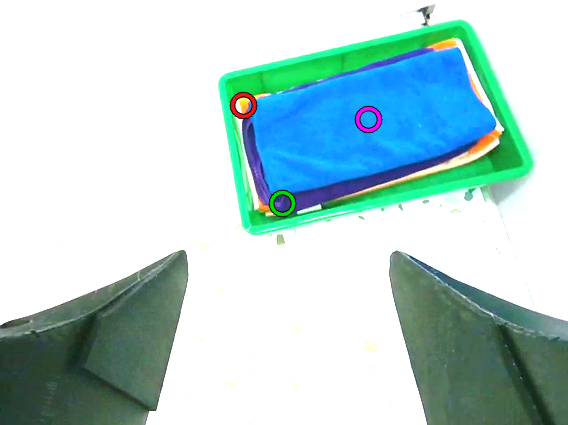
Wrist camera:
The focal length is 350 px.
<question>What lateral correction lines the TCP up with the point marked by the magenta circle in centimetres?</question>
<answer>11 to the right</answer>
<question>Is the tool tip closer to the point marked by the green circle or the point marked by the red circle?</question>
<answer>point marked by the green circle</answer>
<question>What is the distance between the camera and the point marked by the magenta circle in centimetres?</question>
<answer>47</answer>
